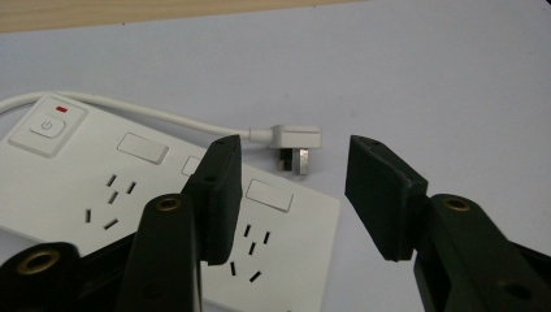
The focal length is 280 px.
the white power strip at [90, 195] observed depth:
165 mm.
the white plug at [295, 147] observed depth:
202 mm.
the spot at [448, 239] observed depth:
62 mm.
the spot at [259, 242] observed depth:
173 mm.
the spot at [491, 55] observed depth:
343 mm.
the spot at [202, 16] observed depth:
286 mm.
